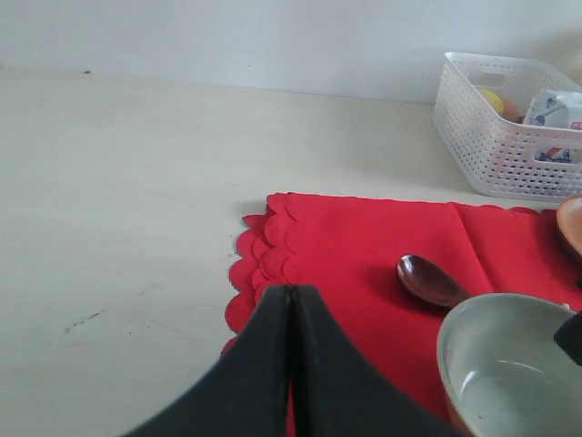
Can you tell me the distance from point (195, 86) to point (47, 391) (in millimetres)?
477

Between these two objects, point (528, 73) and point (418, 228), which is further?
point (528, 73)

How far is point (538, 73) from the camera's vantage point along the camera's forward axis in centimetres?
60.6

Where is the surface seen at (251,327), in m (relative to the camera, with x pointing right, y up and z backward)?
(-0.008, -0.026, -0.091)

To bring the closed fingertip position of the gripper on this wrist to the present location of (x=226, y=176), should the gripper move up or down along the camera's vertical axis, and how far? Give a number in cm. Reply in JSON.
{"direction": "up", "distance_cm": 5.5}

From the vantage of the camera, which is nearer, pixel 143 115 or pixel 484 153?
pixel 484 153

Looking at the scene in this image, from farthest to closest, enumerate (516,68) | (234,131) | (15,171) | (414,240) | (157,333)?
(516,68), (234,131), (15,171), (414,240), (157,333)

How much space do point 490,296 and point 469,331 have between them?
0.085ft

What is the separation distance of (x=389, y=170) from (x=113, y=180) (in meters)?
0.297

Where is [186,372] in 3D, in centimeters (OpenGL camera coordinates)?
(-6.4, -11.0, -28.4)

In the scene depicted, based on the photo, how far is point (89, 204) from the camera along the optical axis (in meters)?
0.410

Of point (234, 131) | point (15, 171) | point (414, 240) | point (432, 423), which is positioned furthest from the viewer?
point (234, 131)

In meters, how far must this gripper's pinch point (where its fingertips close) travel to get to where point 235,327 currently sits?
0.205

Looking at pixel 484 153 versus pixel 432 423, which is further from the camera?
pixel 484 153

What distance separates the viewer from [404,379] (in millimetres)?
289

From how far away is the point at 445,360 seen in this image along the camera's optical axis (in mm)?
248

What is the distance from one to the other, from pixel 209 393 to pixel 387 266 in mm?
318

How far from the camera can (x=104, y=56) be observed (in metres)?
0.640

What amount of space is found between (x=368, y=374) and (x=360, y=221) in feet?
1.127

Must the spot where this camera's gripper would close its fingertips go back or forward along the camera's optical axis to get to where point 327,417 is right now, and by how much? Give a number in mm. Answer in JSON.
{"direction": "back", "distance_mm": 58}

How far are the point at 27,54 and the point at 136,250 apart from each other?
1.439ft

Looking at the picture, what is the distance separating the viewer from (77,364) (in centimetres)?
28.1

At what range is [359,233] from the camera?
1.314ft

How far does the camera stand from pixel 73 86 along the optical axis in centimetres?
61.0

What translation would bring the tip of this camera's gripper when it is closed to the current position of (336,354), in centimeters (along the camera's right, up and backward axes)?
(0.7, 0.3, 3.8)

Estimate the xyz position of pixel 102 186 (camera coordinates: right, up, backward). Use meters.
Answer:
(-0.180, 0.012, -0.434)

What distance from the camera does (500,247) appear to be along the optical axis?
40.5cm
